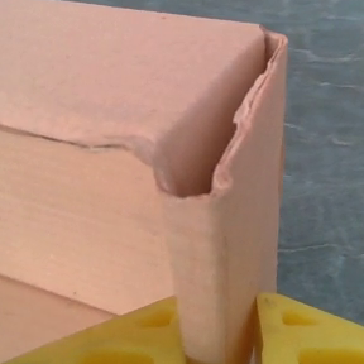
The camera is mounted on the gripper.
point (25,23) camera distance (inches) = 4
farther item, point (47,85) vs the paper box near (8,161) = paper box near (8,161)
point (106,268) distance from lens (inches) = 6
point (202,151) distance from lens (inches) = 3
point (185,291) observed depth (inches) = 3
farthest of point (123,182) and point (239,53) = point (123,182)
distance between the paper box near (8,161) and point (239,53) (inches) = 3
